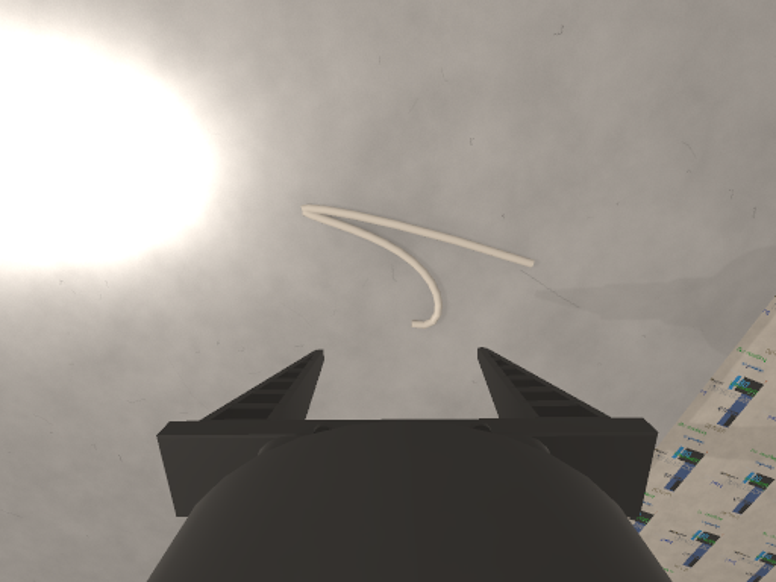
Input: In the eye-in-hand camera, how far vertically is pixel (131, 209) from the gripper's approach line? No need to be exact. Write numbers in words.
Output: fifty millimetres up
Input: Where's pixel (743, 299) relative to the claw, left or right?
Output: right
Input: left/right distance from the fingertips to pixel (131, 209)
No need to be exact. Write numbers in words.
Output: one hundred eighty-four millimetres to the left
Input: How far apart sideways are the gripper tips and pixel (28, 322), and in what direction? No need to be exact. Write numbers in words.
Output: two hundred eighty-one millimetres to the left
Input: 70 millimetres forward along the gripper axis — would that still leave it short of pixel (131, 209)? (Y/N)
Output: Y
